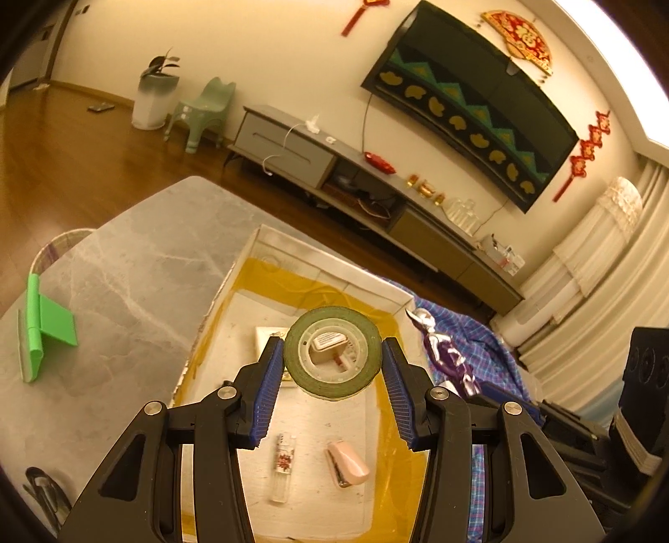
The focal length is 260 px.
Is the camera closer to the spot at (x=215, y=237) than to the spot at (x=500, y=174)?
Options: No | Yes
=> Yes
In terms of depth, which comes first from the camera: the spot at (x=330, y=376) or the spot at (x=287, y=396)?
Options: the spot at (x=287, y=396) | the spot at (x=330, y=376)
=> the spot at (x=330, y=376)
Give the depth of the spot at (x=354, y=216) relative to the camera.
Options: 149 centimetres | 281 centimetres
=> 149 centimetres
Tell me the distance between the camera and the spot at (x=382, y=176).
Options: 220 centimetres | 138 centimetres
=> 138 centimetres
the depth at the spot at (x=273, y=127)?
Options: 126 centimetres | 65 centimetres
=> 126 centimetres
